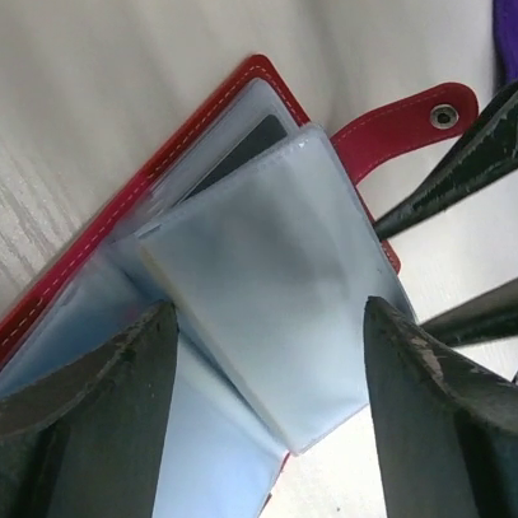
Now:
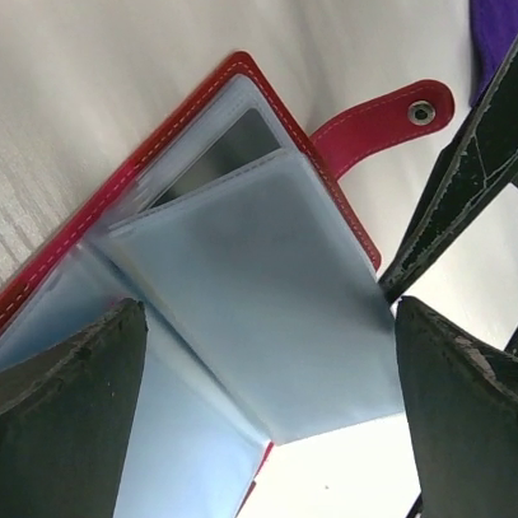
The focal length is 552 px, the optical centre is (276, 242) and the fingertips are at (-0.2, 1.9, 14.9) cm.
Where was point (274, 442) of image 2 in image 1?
[291, 452]
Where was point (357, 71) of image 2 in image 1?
[377, 76]
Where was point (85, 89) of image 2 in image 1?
[100, 98]
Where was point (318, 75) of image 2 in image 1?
[338, 81]
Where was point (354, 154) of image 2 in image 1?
[374, 158]
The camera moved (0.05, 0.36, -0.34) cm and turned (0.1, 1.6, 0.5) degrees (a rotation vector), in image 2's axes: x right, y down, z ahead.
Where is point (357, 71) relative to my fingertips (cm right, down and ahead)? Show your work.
Match in image 1: (377, 76)
Lens distortion: small
Without the rotation = (377, 76) rotated by (-0.1, -1.6, -0.5) degrees = (360, 77)
Parallax in y = 77 - 71 = 6 px, too small to triangulate
Estimated depth ~ 22.4 cm
Right of the camera = (x - centre x) * depth / focal length = (357 - 276) * 22.4 / 552 = 3.3 cm
Down from the camera = (y - centre y) * depth / focal length = (71 - 242) * 22.4 / 552 = -6.9 cm
Offset = (right, down, depth) - fingertips = (3.3, -6.9, 22.4) - (-0.2, 1.9, 14.9) = (3.5, -8.8, 7.5) cm
Between the fingers? no
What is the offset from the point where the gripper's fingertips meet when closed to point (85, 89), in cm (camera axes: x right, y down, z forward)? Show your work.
Match in image 1: (100, 98)
Lens distortion: small
Without the rotation = (100, 98) rotated by (-0.1, -1.6, -0.5) degrees = (82, 99)
Parallax in y = 99 - 89 = 10 px
Pixels from centre = 99 - 242 = -143 px
Depth = (focal length * move down - pixels from centre * move ahead) / parallax = (552 * 0.36 - (-143) * (-0.34)) / 10 = (198.72 - 48.62) / 10 = 150.1 / 10 = 15.0 cm
Right of the camera = (x - centre x) * depth / focal length = (85 - 276) * 15.0 / 552 = -5.2 cm
Down from the camera = (y - centre y) * depth / focal length = (89 - 242) * 15.0 / 552 = -4.2 cm
Offset = (right, down, depth) - fingertips = (-5.2, -4.2, 15.0) - (-0.2, 1.9, 14.9) = (-5.0, -6.1, 0.1) cm
Between the fingers? no
